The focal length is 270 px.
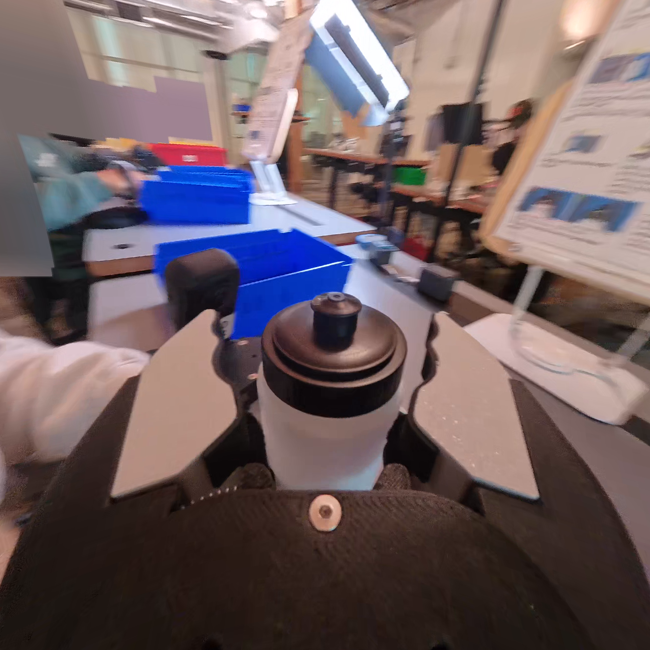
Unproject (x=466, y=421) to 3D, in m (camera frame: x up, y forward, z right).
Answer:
(-0.026, 0.072, 0.037)

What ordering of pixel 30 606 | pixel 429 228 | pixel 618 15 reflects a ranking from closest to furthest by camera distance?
pixel 30 606, pixel 618 15, pixel 429 228

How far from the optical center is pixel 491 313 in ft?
1.86

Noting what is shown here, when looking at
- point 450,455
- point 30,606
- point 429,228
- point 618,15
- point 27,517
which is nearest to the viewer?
point 30,606

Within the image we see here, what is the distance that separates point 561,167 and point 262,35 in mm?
6883

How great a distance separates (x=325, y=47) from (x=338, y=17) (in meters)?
0.21

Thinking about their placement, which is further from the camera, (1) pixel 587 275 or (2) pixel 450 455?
(1) pixel 587 275

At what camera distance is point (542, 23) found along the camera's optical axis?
10.768ft

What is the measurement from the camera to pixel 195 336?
0.10 meters

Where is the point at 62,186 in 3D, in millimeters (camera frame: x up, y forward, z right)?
(325, 637, -614)

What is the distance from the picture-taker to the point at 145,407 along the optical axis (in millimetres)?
74

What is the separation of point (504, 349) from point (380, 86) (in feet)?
2.32

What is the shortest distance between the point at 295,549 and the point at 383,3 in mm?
6533

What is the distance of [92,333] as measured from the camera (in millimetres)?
418

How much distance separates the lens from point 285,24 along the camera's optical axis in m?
0.97

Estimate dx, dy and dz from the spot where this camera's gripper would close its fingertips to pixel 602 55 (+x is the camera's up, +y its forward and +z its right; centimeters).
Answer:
(32.7, 19.4, 34.7)

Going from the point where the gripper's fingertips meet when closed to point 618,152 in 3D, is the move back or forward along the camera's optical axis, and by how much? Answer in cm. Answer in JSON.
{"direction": "forward", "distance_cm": 18.7}

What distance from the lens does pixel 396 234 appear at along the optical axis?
0.70 metres

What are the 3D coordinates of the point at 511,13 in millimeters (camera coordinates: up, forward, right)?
(3975, 3478, 2382)

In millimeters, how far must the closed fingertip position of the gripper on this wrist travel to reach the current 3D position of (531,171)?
455

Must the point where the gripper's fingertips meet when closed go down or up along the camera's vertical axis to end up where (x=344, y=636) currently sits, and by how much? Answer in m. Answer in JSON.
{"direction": "down", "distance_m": 0.051}

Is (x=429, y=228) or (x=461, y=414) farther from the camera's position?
(x=429, y=228)

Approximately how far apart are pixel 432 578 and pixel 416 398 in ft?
0.14

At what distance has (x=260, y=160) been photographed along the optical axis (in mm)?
988

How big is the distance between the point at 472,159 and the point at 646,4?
1.62 metres

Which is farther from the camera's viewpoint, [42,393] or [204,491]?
[42,393]

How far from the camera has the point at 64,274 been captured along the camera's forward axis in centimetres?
78.6
